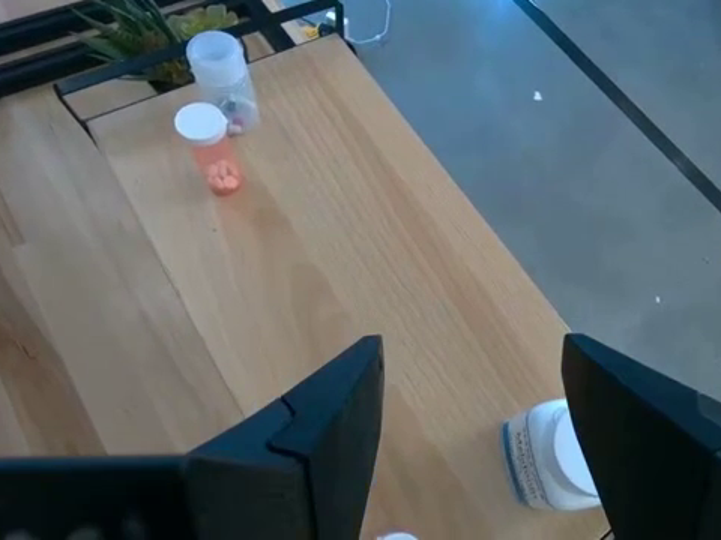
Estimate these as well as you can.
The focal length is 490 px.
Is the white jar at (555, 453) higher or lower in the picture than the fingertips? Lower.
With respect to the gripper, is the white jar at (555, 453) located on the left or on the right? Right.
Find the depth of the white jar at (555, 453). 20.7 cm.
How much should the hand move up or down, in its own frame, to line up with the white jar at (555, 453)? 9.0 cm down.
